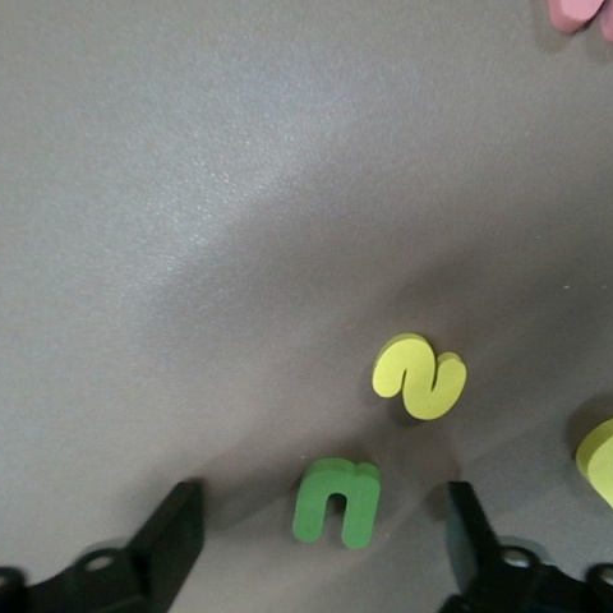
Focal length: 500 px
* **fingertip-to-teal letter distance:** 3 centimetres
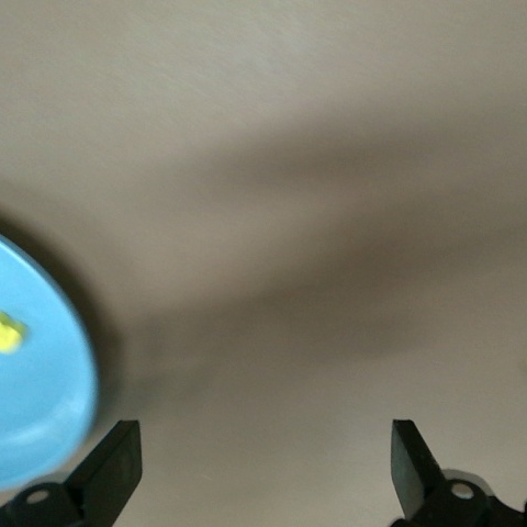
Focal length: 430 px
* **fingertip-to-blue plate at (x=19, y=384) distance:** 19 centimetres
